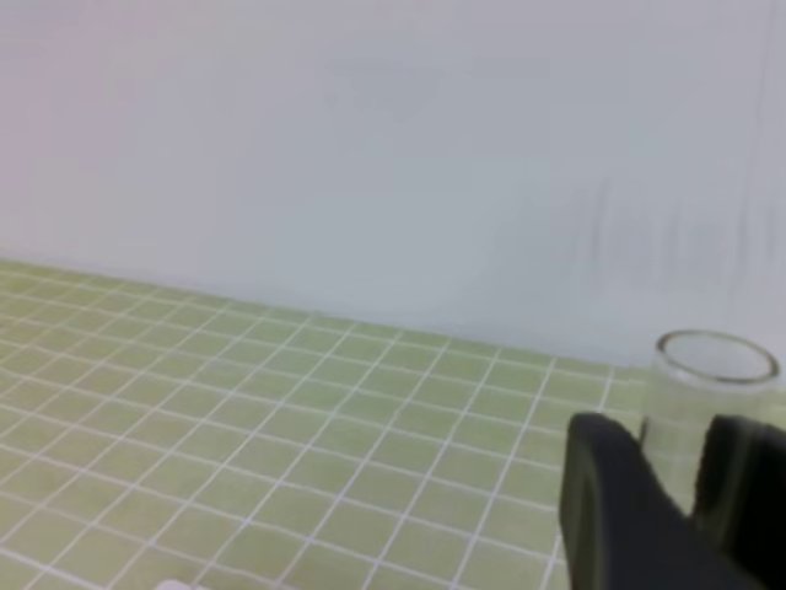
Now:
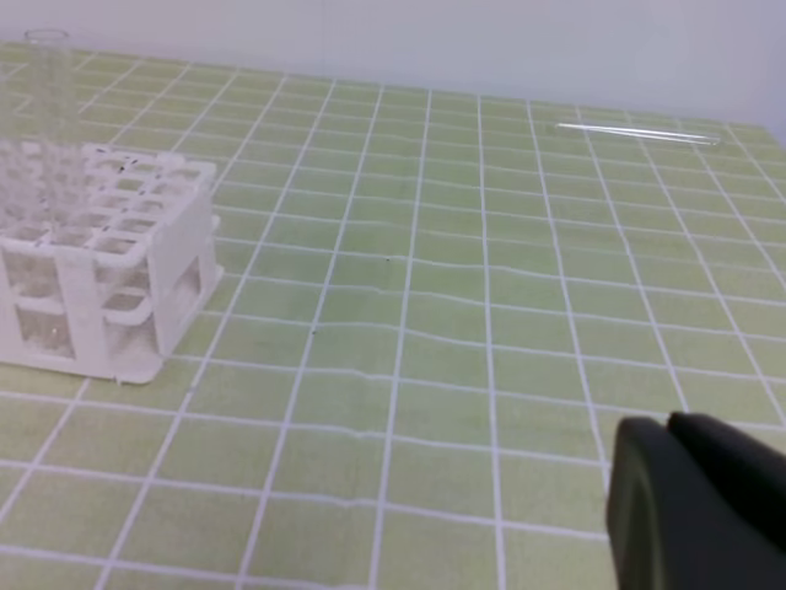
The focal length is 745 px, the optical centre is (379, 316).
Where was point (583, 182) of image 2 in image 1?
out of view
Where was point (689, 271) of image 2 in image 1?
out of view
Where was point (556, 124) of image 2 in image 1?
out of view
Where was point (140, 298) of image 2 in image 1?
out of view
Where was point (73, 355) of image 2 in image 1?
out of view
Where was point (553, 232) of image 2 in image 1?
out of view
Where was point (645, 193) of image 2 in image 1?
out of view
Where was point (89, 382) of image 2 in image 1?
out of view
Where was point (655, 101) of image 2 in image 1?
out of view
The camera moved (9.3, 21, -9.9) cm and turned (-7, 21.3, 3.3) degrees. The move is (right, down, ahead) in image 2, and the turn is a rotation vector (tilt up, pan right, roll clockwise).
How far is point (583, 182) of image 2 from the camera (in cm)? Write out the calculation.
In image 1: out of view, so can't triangulate
Depth by eye ≈ 59.0 cm
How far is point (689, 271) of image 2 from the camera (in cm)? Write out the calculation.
In image 1: out of view, so can't triangulate
Depth by eye ≈ 48.6 cm
